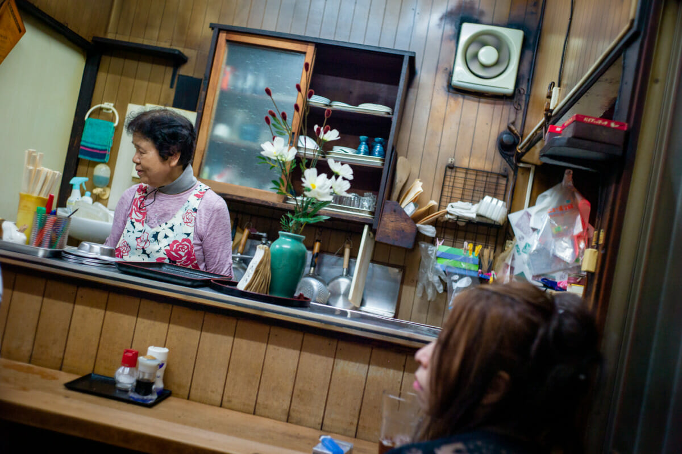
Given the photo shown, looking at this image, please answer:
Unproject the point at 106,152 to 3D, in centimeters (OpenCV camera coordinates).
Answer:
(-159, -50, 341)

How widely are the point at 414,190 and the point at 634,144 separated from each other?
1863 mm

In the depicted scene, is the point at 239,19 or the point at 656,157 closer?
the point at 656,157

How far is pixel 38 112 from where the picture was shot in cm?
320

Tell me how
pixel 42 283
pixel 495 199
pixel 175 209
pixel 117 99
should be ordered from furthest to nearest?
pixel 117 99 → pixel 495 199 → pixel 175 209 → pixel 42 283

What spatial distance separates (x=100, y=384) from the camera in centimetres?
128

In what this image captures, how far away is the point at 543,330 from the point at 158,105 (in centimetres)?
324

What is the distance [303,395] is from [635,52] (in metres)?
1.24

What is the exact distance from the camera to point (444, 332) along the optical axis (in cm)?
77

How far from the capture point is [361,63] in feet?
10.6

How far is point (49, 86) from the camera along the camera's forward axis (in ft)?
10.6

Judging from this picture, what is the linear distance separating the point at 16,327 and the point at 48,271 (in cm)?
18

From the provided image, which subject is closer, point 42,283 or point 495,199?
point 42,283

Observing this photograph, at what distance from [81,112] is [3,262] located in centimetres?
241

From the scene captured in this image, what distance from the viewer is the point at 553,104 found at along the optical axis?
225 cm

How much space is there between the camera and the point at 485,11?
330 centimetres

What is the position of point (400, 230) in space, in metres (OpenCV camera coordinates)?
(0.35, 0.02, 2.93)

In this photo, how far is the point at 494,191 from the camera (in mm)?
3158

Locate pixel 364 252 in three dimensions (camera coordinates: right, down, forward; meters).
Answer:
(0.13, 0.15, 2.93)

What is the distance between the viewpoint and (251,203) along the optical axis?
304cm

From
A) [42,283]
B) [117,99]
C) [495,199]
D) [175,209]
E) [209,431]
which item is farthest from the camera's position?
[117,99]

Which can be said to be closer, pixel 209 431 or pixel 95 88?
pixel 209 431

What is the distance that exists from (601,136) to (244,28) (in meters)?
2.37
